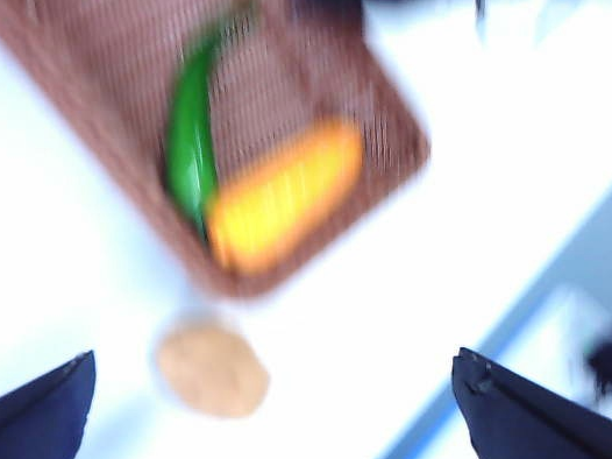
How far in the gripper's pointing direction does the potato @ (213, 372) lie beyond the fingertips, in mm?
221
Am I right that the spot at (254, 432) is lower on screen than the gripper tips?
yep
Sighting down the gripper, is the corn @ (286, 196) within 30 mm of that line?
yep
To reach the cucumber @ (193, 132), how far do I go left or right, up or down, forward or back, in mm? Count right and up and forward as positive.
[-57, 27, 256]
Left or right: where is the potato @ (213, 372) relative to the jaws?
left
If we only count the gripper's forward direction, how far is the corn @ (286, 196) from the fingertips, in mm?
241
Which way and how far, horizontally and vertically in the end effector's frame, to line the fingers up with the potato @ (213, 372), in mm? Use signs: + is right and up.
[-46, -141]
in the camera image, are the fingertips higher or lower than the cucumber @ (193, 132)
lower
